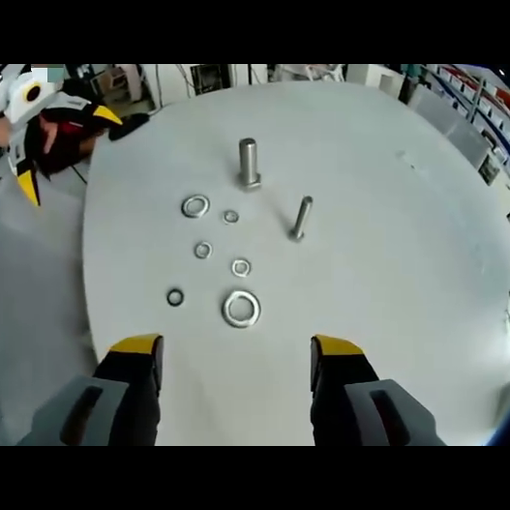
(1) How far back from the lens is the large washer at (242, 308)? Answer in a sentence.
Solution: The distance between the camera and the large washer at (242, 308) comes out to 18.3 centimeters.
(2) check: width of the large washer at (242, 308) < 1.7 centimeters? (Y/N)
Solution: N
